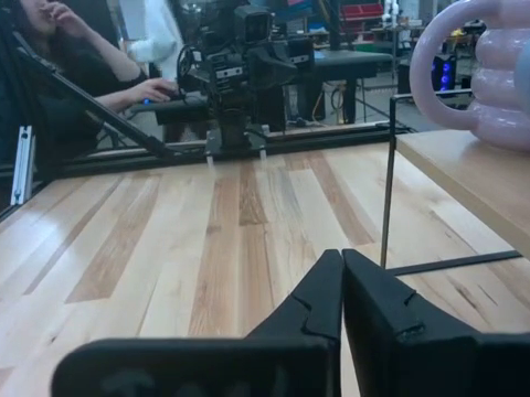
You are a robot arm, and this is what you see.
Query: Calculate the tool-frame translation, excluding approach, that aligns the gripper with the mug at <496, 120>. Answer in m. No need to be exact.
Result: 0.12 metres to the right / 0.02 metres up
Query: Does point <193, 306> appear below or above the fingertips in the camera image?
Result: Below
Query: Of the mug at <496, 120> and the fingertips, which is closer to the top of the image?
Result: The mug at <496, 120>
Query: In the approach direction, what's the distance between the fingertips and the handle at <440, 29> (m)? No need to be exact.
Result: Approximately 0.15 metres
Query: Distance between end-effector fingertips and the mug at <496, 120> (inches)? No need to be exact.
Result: Approximately 8 inches
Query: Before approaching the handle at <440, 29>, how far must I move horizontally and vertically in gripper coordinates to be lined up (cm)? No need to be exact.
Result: 7 centimetres to the right / 8 centimetres up
